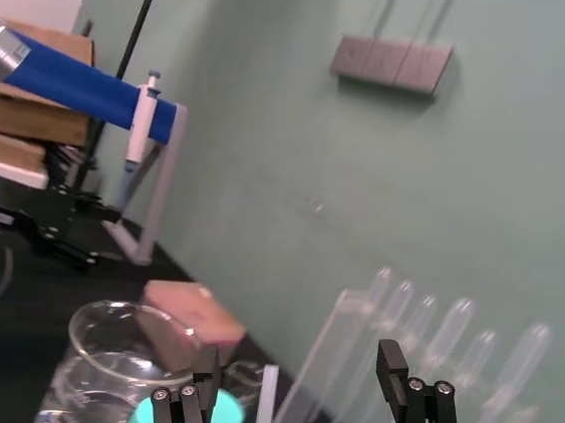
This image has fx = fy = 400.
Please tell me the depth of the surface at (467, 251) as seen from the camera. 67.4 cm.
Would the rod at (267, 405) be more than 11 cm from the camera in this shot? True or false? True.
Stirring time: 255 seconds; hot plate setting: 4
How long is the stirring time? The stirring time is 255 seconds.
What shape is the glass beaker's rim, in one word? Round
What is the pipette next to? The pipette is next to a blue cylindrical object on a stand.
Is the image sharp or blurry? Somewhat blurry.
